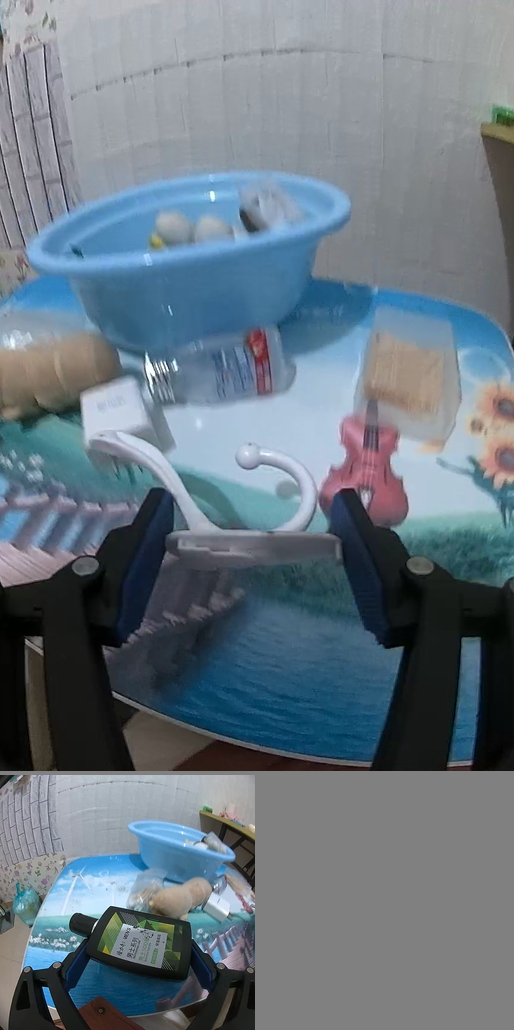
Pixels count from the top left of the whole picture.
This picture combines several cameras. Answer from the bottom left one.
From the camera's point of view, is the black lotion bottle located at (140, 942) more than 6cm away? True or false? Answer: true
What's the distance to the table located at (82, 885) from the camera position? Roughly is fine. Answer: 23cm
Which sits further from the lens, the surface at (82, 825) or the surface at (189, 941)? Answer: the surface at (82, 825)
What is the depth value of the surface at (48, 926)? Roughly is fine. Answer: 16cm
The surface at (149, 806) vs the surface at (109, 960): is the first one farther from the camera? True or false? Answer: true
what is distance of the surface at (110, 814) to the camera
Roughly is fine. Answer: 54cm
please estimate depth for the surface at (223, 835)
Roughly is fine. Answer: 52cm
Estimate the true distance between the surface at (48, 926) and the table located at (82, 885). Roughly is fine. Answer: 11cm
